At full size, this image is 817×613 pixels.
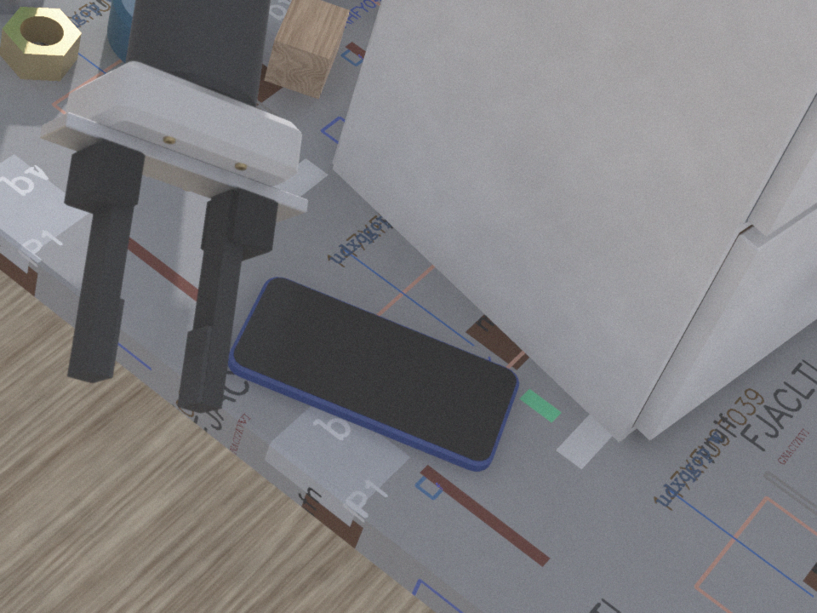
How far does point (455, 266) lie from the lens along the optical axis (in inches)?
41.78

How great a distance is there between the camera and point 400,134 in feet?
3.434

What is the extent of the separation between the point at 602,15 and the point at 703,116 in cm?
6.8

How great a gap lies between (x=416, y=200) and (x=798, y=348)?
0.238 metres

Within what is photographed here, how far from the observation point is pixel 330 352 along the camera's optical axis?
100.6 centimetres

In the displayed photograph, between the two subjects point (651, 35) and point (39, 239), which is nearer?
point (651, 35)

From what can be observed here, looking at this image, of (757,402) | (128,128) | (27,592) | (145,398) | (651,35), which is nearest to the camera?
(128,128)

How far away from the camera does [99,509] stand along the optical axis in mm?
1707

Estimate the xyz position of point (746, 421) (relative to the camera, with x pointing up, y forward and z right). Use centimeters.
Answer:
(-6.3, 105.7, 18.6)

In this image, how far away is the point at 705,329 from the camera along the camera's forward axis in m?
0.954

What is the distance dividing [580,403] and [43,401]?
85.0 cm

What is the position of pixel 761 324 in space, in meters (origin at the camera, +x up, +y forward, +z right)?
(-0.010, 1.019, 0.187)

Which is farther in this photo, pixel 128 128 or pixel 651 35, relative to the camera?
pixel 651 35

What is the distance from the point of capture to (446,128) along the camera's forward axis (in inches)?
40.03

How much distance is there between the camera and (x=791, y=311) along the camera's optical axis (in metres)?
1.049

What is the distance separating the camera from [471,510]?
3.194ft

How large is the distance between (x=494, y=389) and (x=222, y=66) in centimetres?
31.2
